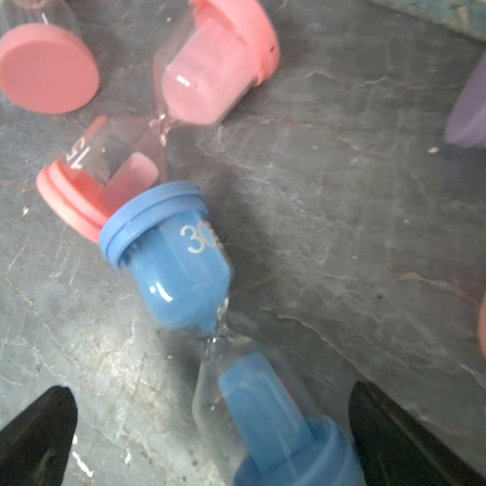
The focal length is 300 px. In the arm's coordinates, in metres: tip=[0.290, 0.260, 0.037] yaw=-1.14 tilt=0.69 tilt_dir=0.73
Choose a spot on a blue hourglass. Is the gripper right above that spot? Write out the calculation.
Blue hourglass: at (177, 265)
Where the gripper would land: (229, 376)
Offset right in the image ~ -0.012 m
Offset up in the image ~ 0.039 m
Image right, in the arm's axes = (cos(yaw), sin(yaw)) = (cos(-1.14), sin(-1.14)) = (0.418, -0.909)
Image up, in the arm's axes = (-sin(yaw), cos(yaw)) = (0.909, 0.418)
Move = offset right * image right + offset up * image up = -0.012 * (0.418, -0.909) + 0.039 * (0.909, 0.418) = (0.030, 0.027) m
New position = tip + move = (0.290, 0.260) + (0.030, 0.027) = (0.320, 0.287) m
Length of the move = sqrt(0.030**2 + 0.027**2) = 0.040 m
Lined up (within 0.02 m)? 0.040 >= 0.02, so no
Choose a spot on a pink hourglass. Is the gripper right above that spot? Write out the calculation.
Pink hourglass: at (199, 68)
Where the gripper would land: (229, 376)
Offset right in the image ~ -0.006 m
Offset up in the image ~ 0.112 m
Image right, in the arm's axes = (cos(yaw), sin(yaw)) = (cos(-1.14), sin(-1.14)) = (0.418, -0.909)
Image up, in the arm's axes = (-sin(yaw), cos(yaw)) = (0.909, 0.418)
Move = offset right * image right + offset up * image up = -0.006 * (0.418, -0.909) + 0.112 * (0.909, 0.418) = (0.099, 0.052) m
New position = tip + move = (0.290, 0.260) + (0.099, 0.052) = (0.389, 0.312) m
Length of the move = sqrt(0.099**2 + 0.052**2) = 0.112 m
Lined up (within 0.02 m)? 0.112 >= 0.02, so no
